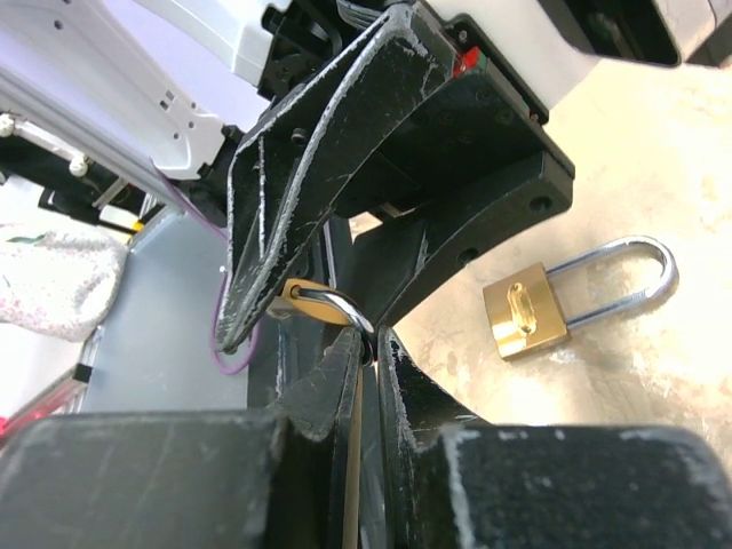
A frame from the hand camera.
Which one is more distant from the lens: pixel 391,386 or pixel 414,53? pixel 414,53
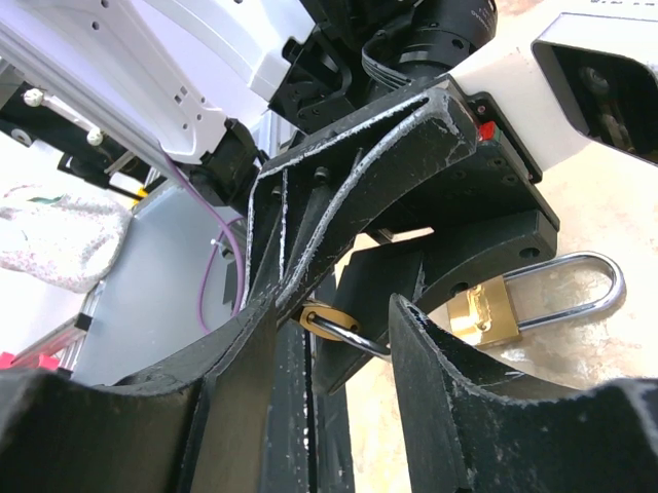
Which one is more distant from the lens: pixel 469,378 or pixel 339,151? pixel 339,151
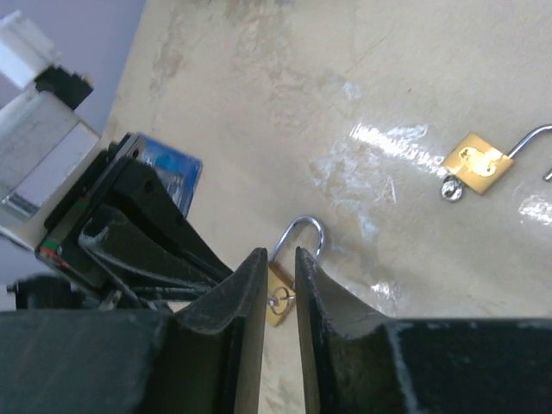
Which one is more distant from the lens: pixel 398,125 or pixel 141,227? pixel 398,125
